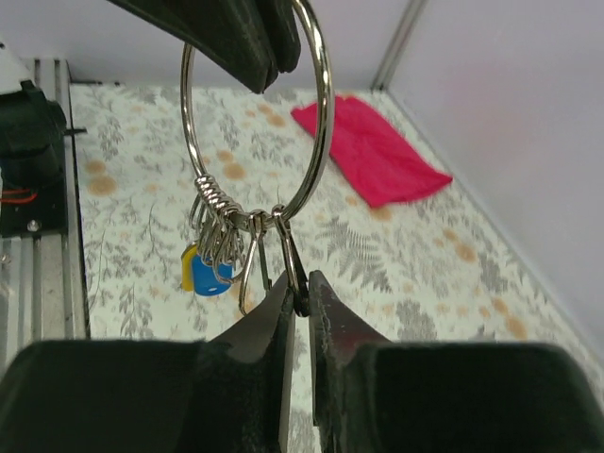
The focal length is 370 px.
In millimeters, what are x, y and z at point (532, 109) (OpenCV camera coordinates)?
(408, -218, 655)

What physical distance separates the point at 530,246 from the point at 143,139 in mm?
729

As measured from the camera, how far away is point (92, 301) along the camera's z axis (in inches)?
17.06

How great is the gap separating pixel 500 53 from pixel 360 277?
0.514 meters

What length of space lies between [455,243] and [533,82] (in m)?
0.315

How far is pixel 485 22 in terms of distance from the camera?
70.9 cm

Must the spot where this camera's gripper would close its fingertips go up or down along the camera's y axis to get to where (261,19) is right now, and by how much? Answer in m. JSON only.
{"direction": "up", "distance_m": 0.085}

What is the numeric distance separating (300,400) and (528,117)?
62.2cm

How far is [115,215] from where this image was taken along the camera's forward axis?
512 millimetres

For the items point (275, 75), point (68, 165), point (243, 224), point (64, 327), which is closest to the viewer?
point (275, 75)

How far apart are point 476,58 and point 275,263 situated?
0.592 meters

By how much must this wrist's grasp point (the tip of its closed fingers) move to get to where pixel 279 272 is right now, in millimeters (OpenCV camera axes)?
(-36, 41, 381)

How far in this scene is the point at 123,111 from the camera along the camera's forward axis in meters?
0.642

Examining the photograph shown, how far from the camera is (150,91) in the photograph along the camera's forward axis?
0.697m

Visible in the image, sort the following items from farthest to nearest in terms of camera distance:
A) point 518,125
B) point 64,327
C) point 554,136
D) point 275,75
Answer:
1. point 518,125
2. point 554,136
3. point 64,327
4. point 275,75

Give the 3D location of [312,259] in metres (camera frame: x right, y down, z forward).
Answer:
(0.011, 0.043, 0.560)

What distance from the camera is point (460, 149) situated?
0.808m

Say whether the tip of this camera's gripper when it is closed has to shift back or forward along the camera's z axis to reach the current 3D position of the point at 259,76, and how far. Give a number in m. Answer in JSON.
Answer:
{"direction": "back", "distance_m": 0.031}

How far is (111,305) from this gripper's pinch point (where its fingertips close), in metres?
0.374

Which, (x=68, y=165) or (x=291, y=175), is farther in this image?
(x=291, y=175)

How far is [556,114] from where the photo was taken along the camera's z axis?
0.622m

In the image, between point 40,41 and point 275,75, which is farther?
point 40,41

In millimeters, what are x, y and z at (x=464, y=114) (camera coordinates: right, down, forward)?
(341, -248, 784)

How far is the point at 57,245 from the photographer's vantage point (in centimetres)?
46.4

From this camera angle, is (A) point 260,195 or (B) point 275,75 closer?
(B) point 275,75

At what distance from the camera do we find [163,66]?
2.482 ft

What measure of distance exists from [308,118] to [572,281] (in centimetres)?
57.2
